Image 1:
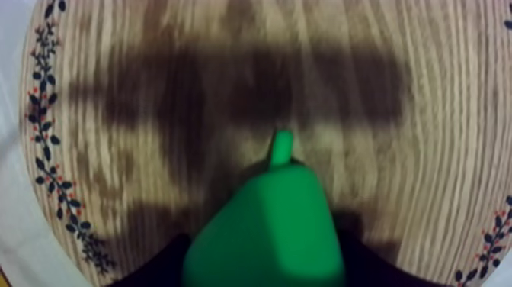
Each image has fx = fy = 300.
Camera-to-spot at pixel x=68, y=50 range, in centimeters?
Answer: 13 cm.
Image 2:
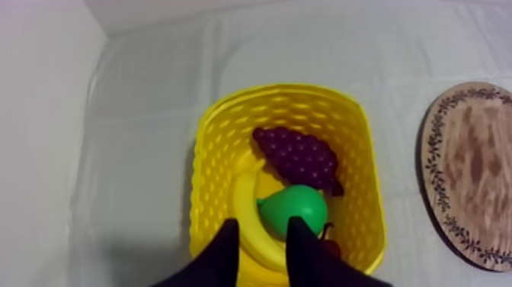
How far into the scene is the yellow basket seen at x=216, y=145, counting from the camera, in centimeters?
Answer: 34 cm.
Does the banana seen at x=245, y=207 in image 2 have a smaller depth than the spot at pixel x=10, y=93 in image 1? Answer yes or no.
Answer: No.
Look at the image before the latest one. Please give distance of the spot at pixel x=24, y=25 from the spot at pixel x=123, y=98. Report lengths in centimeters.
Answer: 10 cm.
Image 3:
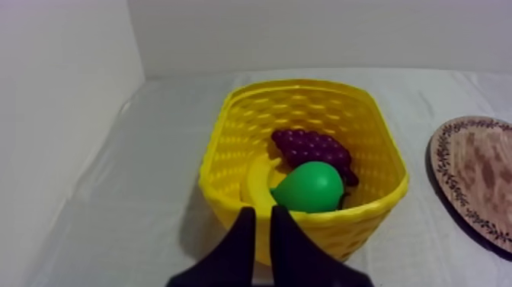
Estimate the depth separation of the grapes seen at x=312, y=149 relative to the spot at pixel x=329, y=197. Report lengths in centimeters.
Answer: 7 cm.
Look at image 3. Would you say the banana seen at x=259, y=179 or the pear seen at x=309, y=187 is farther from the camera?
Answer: The banana.
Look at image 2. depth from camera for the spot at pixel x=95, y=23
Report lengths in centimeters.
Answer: 53 cm.
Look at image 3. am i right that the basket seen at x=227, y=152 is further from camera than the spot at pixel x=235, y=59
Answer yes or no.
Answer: No.
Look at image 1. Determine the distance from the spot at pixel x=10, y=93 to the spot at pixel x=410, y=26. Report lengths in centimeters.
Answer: 24 cm.
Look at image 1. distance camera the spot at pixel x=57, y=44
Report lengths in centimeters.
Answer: 13 cm.
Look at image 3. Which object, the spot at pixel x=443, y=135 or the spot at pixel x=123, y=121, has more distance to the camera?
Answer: The spot at pixel x=123, y=121.
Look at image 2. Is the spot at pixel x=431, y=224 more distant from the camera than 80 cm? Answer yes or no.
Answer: No.
